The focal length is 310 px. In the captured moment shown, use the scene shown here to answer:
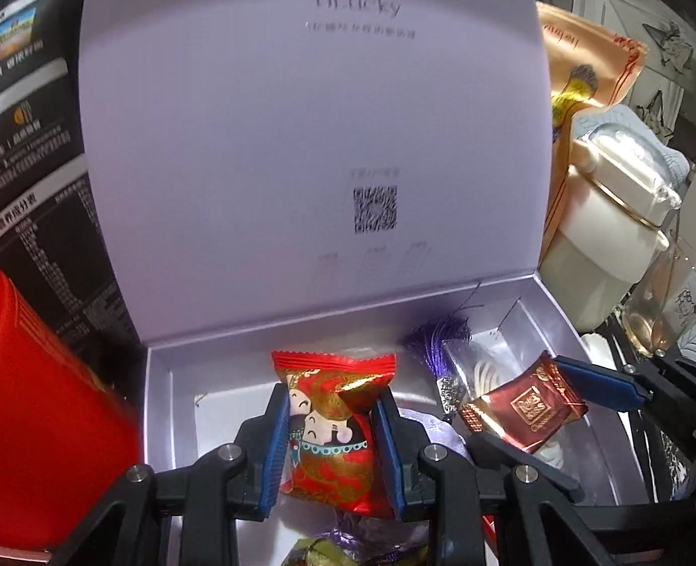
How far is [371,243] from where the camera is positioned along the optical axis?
5.09 inches

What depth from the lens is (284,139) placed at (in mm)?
102

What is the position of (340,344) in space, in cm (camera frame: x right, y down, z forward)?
(-0.4, 3.1, 15.1)

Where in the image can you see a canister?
(17, 391)

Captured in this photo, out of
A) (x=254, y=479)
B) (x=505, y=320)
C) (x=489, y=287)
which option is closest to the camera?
(x=254, y=479)

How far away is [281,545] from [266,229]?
0.146 meters

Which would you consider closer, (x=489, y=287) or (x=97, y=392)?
(x=97, y=392)

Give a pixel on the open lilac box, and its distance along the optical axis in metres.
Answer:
[159, 376], 0.118 metres

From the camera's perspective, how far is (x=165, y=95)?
81 millimetres

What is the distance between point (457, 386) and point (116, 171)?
165mm

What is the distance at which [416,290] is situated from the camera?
148 millimetres

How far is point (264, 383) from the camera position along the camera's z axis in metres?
0.162

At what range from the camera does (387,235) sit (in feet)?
0.426

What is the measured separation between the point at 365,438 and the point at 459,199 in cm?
10.7

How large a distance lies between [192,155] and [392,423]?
11.2 centimetres

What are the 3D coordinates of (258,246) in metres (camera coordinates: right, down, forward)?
(-0.034, -0.015, 0.116)

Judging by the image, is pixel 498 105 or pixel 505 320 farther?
pixel 505 320

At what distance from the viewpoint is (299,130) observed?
0.102 m

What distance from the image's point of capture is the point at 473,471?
0.065 meters

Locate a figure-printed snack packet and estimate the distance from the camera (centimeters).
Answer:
(331, 441), 9.0 centimeters
